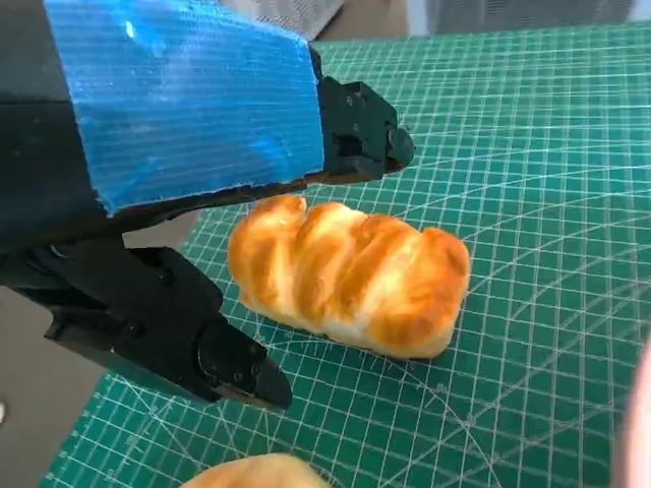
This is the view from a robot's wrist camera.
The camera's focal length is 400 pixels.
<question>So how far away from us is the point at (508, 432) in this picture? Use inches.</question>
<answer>About 5.9 in.</answer>
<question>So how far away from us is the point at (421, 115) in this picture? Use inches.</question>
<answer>About 10.4 in.</answer>
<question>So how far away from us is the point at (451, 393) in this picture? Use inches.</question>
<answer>About 6.4 in.</answer>
